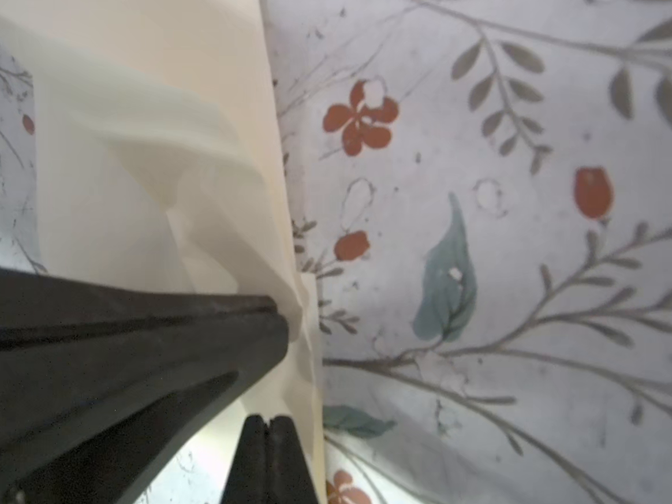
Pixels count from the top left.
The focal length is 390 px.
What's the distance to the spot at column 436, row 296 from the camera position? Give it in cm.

10 cm.

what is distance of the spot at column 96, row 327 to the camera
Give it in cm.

7 cm.

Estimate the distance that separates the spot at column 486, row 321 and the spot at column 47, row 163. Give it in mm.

152 mm.

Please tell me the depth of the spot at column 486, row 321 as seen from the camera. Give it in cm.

9 cm.

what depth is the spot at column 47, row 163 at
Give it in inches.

5 in.

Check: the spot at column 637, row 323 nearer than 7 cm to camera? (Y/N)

N.

